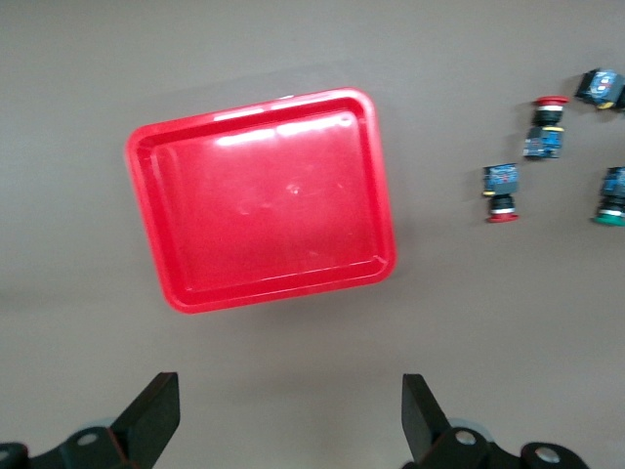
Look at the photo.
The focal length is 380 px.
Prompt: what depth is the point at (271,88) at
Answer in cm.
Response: 50.7cm

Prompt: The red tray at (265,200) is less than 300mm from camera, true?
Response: no

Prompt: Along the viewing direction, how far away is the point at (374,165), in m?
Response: 0.502m

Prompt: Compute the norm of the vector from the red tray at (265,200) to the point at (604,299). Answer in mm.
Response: 530mm

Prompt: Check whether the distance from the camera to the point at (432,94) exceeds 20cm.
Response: yes

